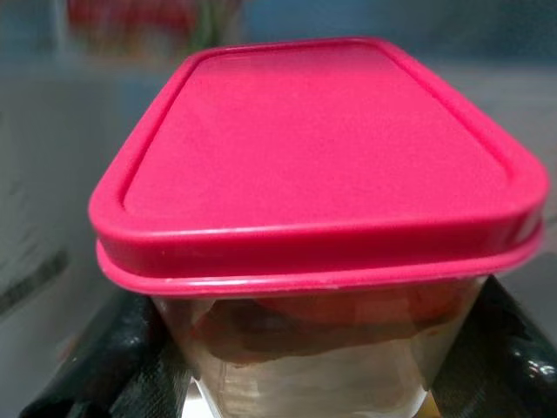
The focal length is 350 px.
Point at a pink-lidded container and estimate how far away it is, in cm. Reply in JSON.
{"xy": [312, 205], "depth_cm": 5.2}
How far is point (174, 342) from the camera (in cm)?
6.6
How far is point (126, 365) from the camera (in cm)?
5.6
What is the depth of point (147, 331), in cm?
6.0
